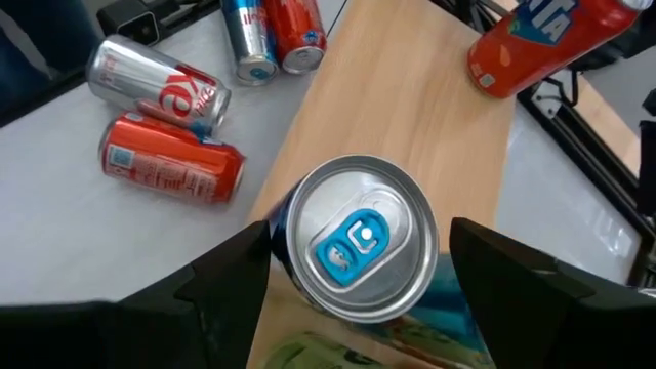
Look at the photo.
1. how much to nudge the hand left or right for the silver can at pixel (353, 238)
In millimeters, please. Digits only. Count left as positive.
3
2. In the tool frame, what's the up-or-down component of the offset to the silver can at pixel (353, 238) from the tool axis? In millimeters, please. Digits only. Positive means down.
-8
